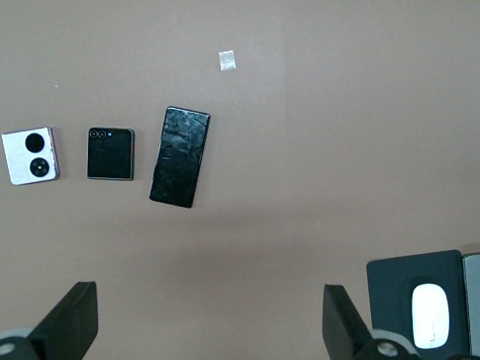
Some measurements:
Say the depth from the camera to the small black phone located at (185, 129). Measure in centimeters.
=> Approx. 62.1 centimeters.
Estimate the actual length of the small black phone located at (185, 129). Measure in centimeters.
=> Approx. 15.7 centimeters.
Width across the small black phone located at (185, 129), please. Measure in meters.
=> Approx. 0.069 meters.
